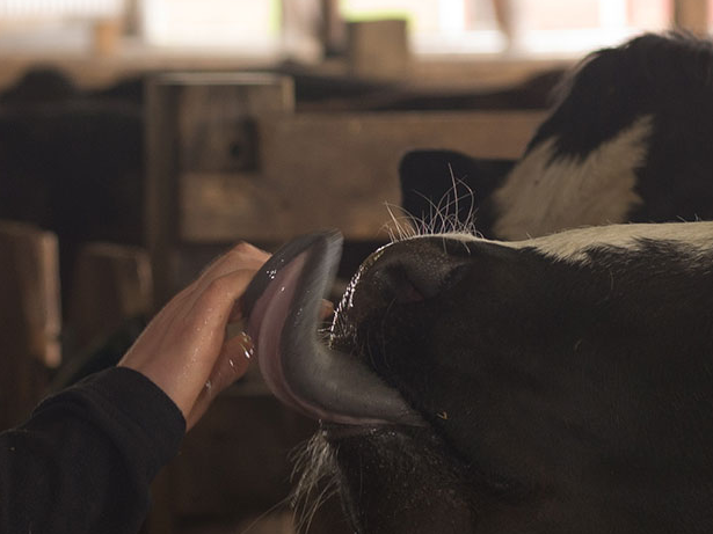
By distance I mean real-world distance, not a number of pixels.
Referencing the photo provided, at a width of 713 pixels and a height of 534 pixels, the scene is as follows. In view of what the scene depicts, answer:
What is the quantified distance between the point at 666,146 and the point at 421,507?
0.95 meters

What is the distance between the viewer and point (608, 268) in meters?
1.38

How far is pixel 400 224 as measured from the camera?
6.11 ft

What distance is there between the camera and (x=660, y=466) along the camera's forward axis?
1336mm

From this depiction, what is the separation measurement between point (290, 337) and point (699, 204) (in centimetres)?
100

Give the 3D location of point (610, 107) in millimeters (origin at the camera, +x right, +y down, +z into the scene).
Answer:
(277, -179, 2241)

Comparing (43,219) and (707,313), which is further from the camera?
(43,219)

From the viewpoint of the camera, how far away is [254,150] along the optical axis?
2.64 metres

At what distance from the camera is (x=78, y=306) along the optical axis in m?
3.36

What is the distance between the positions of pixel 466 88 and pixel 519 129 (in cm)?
202

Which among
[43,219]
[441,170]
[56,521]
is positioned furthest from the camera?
[43,219]

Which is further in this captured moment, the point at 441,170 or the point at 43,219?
the point at 43,219

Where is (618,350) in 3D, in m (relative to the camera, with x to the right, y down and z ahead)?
(0.17, 0.05, 1.34)

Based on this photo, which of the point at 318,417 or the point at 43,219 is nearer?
the point at 318,417

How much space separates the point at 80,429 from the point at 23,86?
471cm

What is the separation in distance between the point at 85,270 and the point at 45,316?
223mm

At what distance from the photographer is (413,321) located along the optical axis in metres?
1.30

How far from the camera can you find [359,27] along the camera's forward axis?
16.8ft

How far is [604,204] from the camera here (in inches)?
83.2

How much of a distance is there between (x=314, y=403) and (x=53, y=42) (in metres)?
14.1

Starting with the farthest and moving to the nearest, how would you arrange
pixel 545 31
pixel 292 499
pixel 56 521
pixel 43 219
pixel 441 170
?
pixel 545 31, pixel 43 219, pixel 441 170, pixel 292 499, pixel 56 521

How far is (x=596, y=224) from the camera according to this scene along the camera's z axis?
82.1 inches

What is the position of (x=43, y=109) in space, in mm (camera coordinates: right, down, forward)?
(-780, -395, 4833)
